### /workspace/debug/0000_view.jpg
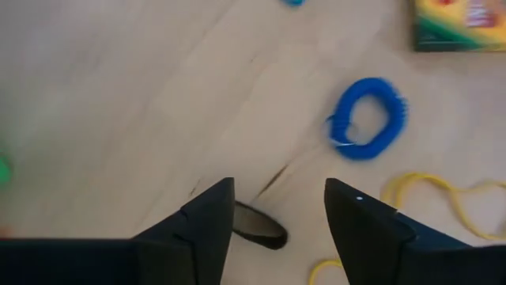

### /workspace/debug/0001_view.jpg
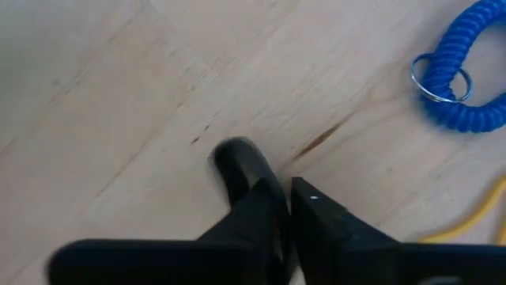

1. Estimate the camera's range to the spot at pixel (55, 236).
111mm
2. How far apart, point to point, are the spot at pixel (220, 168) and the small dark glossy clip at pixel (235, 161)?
7mm
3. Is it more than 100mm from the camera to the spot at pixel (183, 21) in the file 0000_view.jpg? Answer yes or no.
Yes
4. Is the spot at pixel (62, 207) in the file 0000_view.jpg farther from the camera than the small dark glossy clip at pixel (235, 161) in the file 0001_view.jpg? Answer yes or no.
Yes
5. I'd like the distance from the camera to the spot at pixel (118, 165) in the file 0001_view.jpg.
108mm
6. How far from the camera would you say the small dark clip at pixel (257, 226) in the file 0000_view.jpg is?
162mm
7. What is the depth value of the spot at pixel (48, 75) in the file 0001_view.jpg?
110mm
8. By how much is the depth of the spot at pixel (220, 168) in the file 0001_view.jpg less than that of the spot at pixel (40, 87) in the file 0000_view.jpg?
66mm
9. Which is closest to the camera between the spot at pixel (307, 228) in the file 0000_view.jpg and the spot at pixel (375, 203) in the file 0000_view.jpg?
The spot at pixel (375, 203) in the file 0000_view.jpg
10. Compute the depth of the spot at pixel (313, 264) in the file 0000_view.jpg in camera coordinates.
160mm
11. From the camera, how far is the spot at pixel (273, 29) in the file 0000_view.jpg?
179mm
